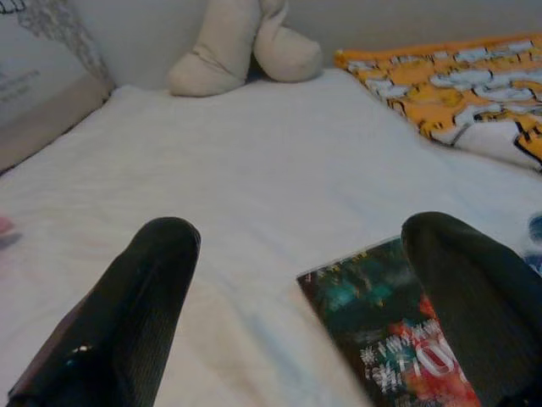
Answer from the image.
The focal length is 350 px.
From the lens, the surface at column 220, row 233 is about 43.8 cm away.
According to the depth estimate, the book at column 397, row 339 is 25.3 cm from the camera.
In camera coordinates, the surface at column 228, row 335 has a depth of 30.6 cm.
